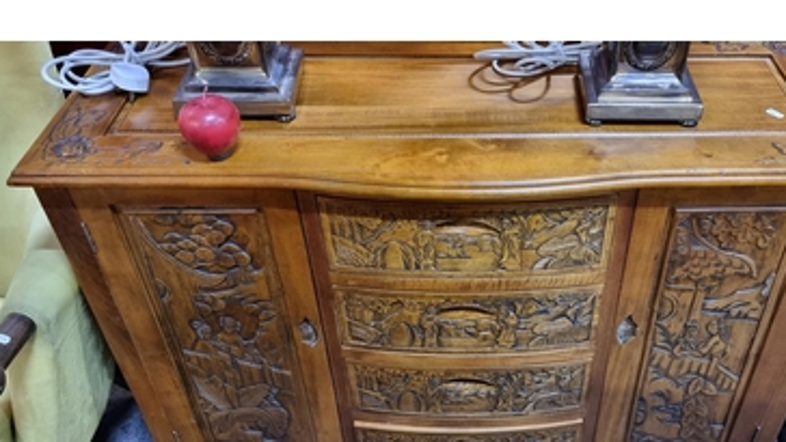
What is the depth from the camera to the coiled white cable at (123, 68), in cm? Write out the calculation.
Edge pixels: (44, 64), (187, 63)
Actual size across the view ≈ 18.7 cm
Apparent size = √((187 − 44)² + (64 − 63)²) = 143 px
Focal length ≈ 690 px
Depth = focal length × actual size / apparent size = 690 × 18.7 / 143 = 90.2 cm
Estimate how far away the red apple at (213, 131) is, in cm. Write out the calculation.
Edge pixels: (210, 93), (210, 160)
Actual size across the view ≈ 7.3 cm
Apparent size = 160 − 93 = 67 px
Depth = focal length × actual size / apparent size = 690 × 7.3 / 67 = 75.2 cm
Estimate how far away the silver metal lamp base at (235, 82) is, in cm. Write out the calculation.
Edge pixels: (178, 84), (298, 94)
Actual size across the view ≈ 14.2 cm
Apparent size = √((298 − 178)² + (94 − 84)²) = 120 px
Depth = focal length × actual size / apparent size = 690 × 14.2 / 120 = 81.7 cm
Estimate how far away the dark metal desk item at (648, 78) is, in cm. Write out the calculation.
Edge pixels: (578, 84), (695, 84)
Actual size across the view ≈ 13.8 cm
Apparent size = 695 − 578 = 117 px
Depth = focal length × actual size / apparent size = 690 × 13.8 / 117 = 81.4 cm
